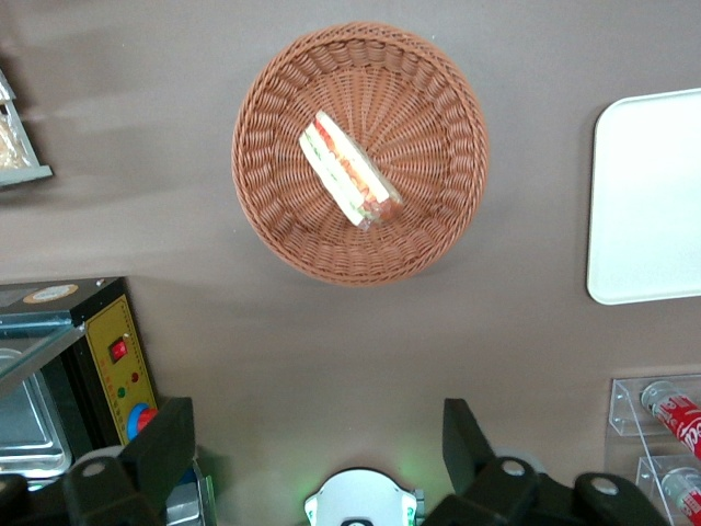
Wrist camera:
the sandwich depth from viewpoint - 444 mm
TCP centering move for the sandwich - 9 mm right / 108 mm up
the reddish-brown wicker basket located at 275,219 depth along approach from the fingertips - 382 mm
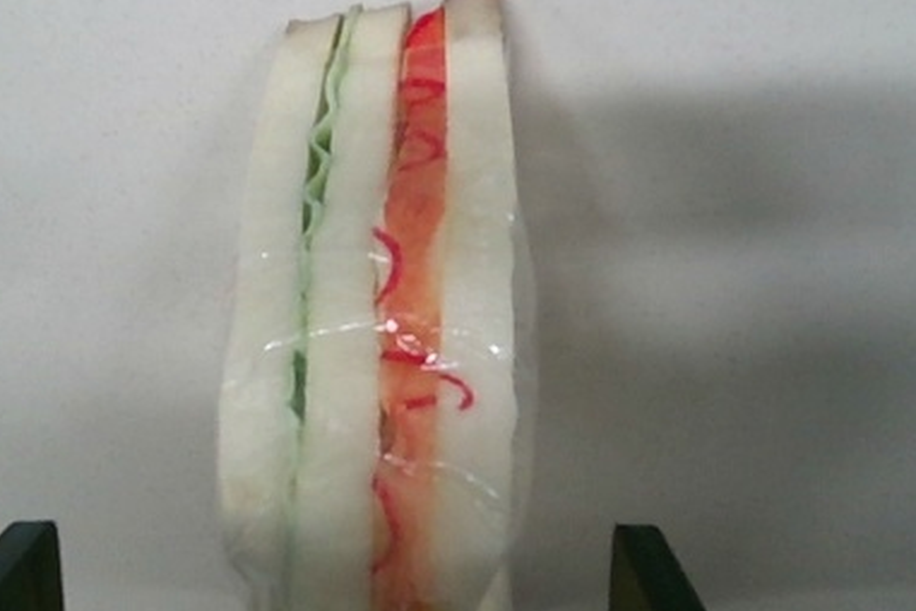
the tray located at 1,128 depth from viewpoint - 218 mm
TCP centering move for the tray located at 1,128 - 84 mm left / 68 mm up
